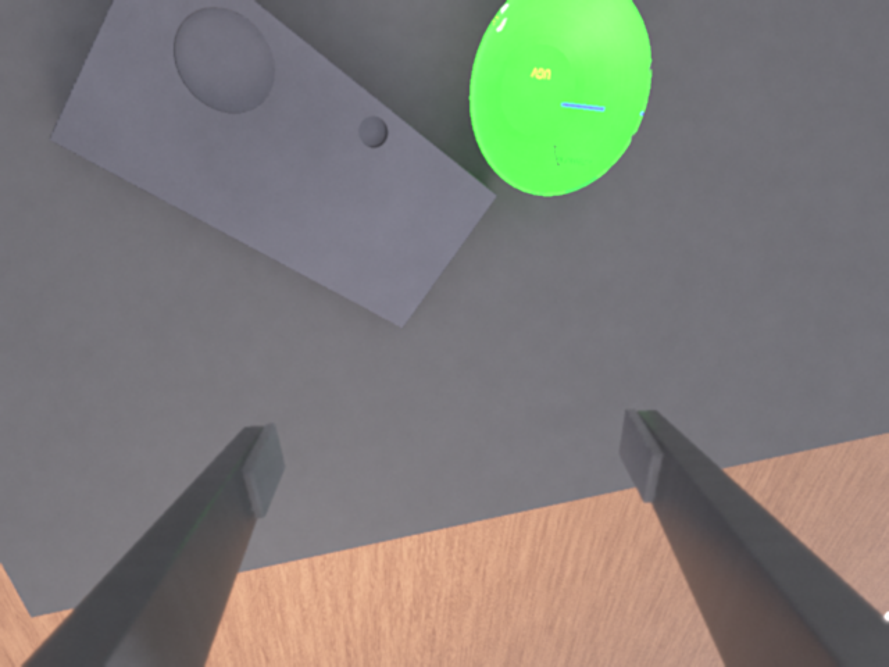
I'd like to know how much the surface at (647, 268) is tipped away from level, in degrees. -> Roughly 0 degrees.
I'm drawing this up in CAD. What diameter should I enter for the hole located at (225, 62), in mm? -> Roughly 42 millimeters.
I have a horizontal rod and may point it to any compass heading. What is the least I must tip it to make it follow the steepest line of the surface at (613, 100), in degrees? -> Roughly 46 degrees.
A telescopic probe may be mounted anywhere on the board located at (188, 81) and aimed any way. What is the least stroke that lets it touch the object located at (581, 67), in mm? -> Roughly 15 millimeters.
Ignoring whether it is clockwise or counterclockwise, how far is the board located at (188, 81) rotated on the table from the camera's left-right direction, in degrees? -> Roughly 38 degrees.
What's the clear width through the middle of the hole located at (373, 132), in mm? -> Roughly 15 millimeters.
